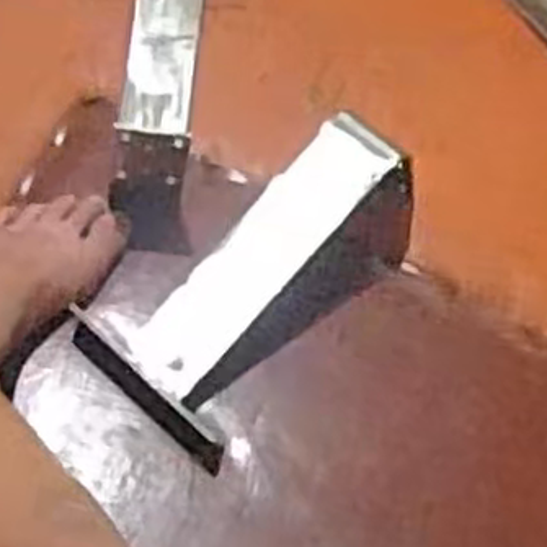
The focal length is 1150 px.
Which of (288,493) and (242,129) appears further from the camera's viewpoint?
(242,129)

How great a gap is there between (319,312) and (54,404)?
8.52 inches

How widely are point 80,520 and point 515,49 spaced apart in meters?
0.72

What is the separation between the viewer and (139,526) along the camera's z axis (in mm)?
791

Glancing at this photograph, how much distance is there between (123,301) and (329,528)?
22.3 cm

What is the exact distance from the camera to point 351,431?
2.784 ft

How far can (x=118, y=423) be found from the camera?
829 mm

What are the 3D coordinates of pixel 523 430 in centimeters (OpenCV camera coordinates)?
(17.9, 11.4, 86.2)

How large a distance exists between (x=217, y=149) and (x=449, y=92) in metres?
0.21

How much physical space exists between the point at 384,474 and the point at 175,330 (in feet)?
0.60

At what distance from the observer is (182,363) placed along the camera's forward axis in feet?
2.75

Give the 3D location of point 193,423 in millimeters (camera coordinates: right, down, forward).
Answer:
(-58, 108, 830)

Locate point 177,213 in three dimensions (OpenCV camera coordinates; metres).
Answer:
(-0.076, -0.048, 0.908)

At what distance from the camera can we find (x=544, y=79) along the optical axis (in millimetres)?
1037

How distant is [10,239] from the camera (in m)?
0.82

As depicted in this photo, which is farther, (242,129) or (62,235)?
(242,129)

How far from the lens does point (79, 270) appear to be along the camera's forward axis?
0.85 meters

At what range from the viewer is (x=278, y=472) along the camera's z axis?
2.711 feet

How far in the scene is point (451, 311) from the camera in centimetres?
91.0

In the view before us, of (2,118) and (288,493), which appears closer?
(288,493)

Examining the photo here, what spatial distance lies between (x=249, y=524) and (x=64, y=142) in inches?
13.78
